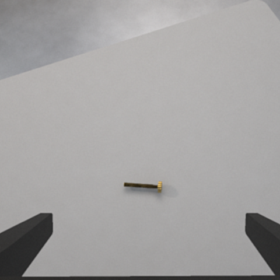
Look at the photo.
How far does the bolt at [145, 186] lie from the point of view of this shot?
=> It's 0.213 m away.
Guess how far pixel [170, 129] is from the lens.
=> Its depth is about 0.237 m.
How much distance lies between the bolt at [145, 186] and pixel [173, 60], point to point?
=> The distance is about 0.138 m.
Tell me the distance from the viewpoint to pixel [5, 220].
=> The depth is 0.224 m.
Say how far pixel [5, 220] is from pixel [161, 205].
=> About 0.133 m apart.
